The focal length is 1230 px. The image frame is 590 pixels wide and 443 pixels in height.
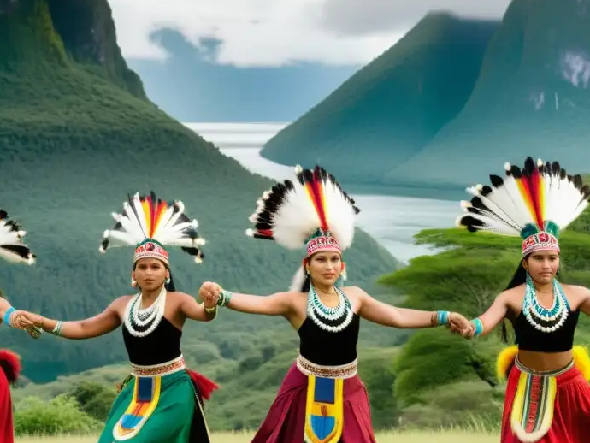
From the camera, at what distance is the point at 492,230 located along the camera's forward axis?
20.7 feet

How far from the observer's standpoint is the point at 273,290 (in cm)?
4546

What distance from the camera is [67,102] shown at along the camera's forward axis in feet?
193

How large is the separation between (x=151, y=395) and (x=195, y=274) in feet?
137

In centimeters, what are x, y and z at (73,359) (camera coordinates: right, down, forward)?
(-794, 496, 4374)

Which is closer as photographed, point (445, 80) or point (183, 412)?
point (183, 412)

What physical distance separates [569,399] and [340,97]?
45226 millimetres

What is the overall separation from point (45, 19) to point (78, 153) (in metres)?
11.7

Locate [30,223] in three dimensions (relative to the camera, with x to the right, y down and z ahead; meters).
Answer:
(-10.66, 0.08, 49.07)

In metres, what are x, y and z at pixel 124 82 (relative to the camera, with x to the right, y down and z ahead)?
(-9.29, -7.57, 66.60)

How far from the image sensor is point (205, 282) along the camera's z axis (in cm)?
567

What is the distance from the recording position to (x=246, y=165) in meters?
52.9

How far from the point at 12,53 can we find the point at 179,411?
57858mm

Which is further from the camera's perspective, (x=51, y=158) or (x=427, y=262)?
(x=51, y=158)

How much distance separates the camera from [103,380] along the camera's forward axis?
3228 centimetres

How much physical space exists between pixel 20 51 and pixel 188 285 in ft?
69.1

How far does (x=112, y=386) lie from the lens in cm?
2834

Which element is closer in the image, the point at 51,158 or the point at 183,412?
the point at 183,412

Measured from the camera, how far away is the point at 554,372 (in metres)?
5.99

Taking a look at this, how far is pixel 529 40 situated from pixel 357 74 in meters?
7.30

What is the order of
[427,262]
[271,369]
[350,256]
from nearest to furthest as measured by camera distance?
[427,262] < [271,369] < [350,256]

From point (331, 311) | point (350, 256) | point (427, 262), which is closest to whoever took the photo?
point (331, 311)

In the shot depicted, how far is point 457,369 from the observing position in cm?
2062
